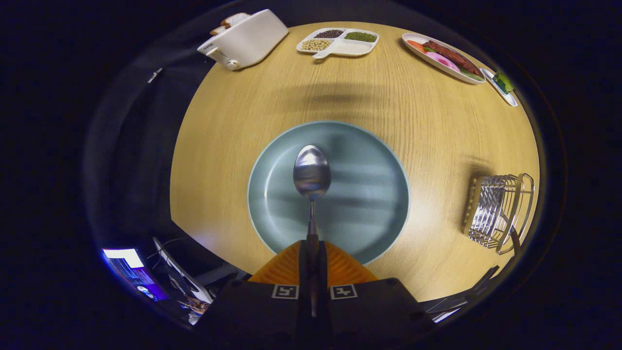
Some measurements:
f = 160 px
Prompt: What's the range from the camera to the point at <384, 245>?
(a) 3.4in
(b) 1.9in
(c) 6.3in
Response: c

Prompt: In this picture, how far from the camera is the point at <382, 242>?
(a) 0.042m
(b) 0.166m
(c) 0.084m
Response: b

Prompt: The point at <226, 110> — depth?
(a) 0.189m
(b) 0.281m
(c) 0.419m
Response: b

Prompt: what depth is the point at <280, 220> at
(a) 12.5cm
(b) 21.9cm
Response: b

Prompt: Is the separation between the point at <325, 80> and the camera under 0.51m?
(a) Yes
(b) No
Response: a

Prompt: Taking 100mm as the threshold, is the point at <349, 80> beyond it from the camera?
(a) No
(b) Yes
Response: b

